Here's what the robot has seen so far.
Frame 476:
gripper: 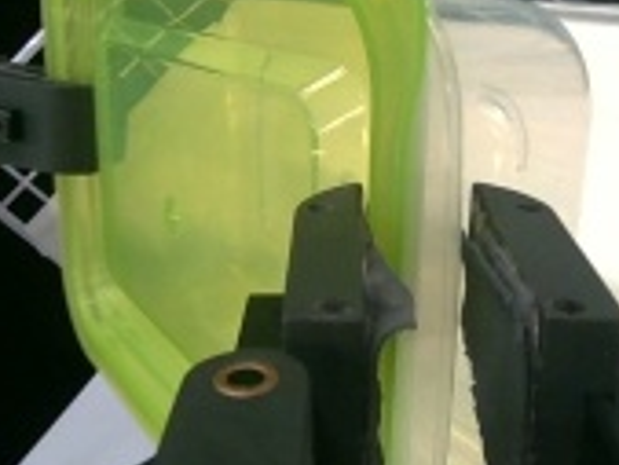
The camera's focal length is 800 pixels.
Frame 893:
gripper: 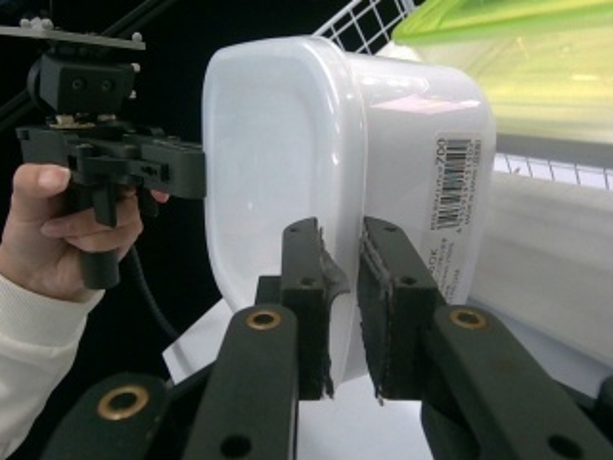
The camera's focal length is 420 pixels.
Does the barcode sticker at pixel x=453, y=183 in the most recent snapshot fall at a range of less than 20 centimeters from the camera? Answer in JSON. {"estimate": true}
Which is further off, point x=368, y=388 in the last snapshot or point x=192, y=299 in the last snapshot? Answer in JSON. {"estimate": "point x=192, y=299 in the last snapshot"}
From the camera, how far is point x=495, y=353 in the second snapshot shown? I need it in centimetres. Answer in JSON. {"estimate_cm": 6.1}
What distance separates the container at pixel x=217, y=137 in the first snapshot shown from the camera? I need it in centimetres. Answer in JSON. {"estimate_cm": 18.2}
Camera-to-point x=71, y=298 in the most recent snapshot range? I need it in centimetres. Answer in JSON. {"estimate_cm": 31.2}
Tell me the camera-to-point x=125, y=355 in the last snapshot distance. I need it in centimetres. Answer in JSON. {"estimate_cm": 127.7}
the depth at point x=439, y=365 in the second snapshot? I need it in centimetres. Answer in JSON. {"estimate_cm": 6.7}
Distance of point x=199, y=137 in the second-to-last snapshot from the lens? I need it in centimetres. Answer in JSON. {"estimate_cm": 18.7}
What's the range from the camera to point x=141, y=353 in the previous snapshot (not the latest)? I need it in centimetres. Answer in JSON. {"estimate_cm": 21.0}
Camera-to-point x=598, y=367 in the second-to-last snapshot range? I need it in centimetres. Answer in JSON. {"estimate_cm": 7.3}
